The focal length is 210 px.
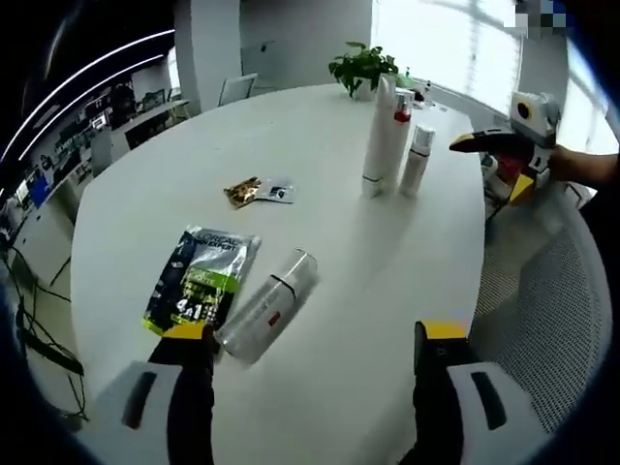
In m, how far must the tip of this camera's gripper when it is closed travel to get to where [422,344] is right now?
0.072

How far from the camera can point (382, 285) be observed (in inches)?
8.34

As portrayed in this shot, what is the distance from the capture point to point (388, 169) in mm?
305

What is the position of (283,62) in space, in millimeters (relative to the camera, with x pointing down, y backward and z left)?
(-2572, -2294, 479)

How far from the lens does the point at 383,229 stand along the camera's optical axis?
26.9cm

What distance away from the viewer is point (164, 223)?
27.5 centimetres

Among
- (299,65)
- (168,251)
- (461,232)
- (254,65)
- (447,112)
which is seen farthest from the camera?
(254,65)

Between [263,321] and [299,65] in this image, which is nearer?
[263,321]

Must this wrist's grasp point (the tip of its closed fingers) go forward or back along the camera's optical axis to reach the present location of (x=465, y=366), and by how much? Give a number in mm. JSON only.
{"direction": "back", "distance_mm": 72}

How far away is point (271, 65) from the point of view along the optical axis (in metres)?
2.406

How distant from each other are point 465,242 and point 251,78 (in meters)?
1.495

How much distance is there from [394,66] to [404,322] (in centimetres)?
114.6

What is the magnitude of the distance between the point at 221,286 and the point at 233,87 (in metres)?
1.237

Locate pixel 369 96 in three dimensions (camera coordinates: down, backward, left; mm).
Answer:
(-689, -851, -278)

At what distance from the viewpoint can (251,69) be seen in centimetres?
259.0

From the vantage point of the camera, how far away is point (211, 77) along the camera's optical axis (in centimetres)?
186.0

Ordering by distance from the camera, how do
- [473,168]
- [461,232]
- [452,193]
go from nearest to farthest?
[461,232] → [452,193] → [473,168]

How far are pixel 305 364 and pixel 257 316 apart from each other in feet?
0.206

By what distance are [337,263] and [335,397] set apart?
0.146 metres

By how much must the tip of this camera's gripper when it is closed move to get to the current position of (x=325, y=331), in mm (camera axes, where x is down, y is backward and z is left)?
(45, -55, -13)

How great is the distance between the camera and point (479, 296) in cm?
19.5

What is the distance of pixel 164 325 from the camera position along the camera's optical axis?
6.50 inches

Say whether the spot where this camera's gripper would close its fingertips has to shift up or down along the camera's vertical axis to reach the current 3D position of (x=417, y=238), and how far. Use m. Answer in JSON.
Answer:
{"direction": "up", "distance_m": 0.041}

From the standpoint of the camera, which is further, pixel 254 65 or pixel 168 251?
pixel 254 65

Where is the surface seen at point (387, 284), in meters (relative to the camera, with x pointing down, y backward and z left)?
(0.058, -0.213, -0.081)

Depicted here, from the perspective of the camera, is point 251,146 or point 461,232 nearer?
point 461,232

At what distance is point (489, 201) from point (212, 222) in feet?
6.214
